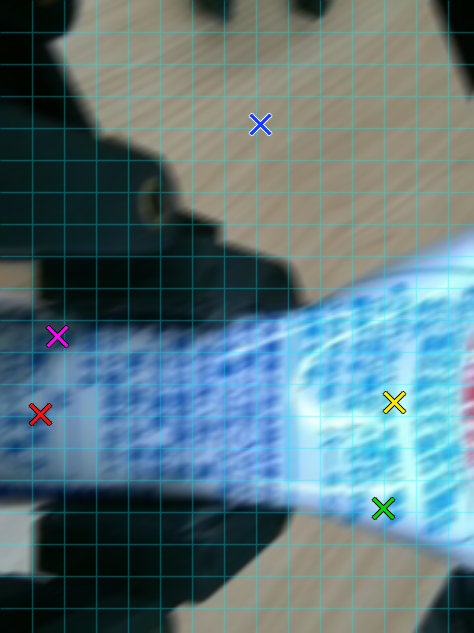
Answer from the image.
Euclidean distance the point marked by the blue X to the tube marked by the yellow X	29.3 centimetres
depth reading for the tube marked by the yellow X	9.1 centimetres
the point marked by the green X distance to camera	8.9 centimetres
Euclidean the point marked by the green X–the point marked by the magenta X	5.4 centimetres
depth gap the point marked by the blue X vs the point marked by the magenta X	27.1 centimetres
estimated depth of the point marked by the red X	8.4 centimetres
